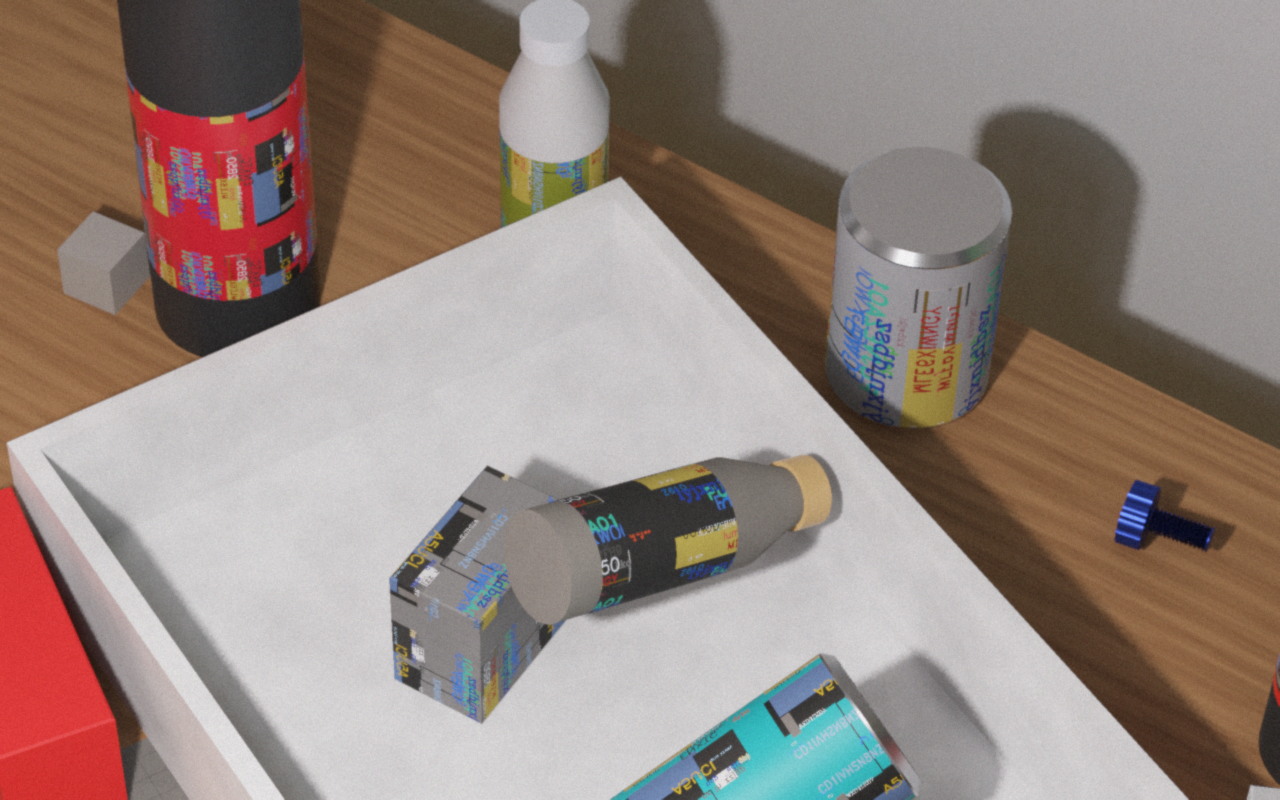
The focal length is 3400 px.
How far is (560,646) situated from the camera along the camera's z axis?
1.423 metres

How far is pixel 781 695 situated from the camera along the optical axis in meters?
1.289

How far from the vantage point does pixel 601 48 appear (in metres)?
1.833

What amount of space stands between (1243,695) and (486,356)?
36.7 centimetres

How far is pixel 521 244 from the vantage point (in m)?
1.486

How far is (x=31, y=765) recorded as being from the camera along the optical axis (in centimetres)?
132.0

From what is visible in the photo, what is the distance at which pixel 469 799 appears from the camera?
137.0 cm

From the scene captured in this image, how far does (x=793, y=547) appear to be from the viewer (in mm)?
1462

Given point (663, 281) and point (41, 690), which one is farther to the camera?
point (663, 281)

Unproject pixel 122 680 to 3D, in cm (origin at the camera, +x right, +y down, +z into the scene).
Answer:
(-21.2, 11.5, 138.9)

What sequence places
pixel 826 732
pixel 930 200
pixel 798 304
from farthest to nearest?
pixel 798 304
pixel 930 200
pixel 826 732

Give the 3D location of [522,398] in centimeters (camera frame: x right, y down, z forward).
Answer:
(-5.2, -0.1, 151.7)

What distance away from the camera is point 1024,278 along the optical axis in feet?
5.734

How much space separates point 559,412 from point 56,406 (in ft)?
0.735

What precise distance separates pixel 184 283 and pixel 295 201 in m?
0.065

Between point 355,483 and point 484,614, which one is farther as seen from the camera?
point 355,483

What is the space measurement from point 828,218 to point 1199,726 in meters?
0.483
